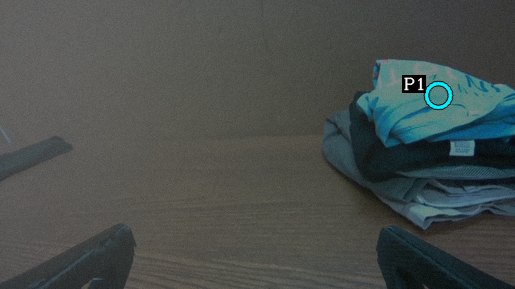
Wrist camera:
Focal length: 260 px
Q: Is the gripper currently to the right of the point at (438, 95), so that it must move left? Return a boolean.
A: False
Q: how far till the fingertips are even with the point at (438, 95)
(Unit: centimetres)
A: 25.9
